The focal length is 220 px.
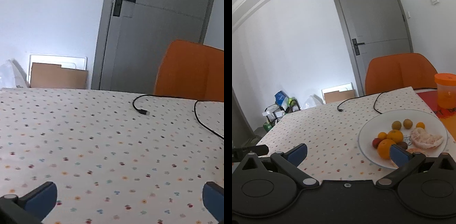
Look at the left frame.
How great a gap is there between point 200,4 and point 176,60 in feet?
3.937

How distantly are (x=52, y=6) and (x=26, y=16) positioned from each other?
0.208 meters

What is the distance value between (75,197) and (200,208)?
175 millimetres

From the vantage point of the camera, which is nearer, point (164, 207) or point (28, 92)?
point (164, 207)

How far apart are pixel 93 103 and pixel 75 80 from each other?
1.237 metres

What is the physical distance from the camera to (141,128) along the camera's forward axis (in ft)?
1.489

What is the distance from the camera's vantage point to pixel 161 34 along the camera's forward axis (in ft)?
5.552

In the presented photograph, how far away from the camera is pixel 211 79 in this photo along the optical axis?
2.756 feet

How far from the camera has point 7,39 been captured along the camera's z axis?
1.580 m

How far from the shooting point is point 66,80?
1.696 m

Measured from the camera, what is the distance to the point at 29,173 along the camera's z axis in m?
0.299

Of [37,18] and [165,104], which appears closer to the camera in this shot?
[165,104]

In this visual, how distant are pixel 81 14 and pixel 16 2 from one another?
53.3 cm

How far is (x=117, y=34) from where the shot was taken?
166.4 centimetres

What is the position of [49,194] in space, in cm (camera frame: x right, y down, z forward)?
(-3.8, 4.8, 12.4)

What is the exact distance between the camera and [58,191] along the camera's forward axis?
10.92 inches

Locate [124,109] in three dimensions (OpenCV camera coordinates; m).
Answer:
(0.030, -0.005, 0.523)

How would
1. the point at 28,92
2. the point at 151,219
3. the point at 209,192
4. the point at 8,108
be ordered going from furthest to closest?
1. the point at 28,92
2. the point at 8,108
3. the point at 151,219
4. the point at 209,192

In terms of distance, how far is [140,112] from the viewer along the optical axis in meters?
0.519

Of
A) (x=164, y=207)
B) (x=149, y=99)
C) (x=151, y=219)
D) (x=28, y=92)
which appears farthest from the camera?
(x=149, y=99)

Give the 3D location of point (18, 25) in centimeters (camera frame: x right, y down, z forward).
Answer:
(-74.0, -68.8, 154.6)

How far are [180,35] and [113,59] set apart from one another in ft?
1.934

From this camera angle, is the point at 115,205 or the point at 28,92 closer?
the point at 115,205
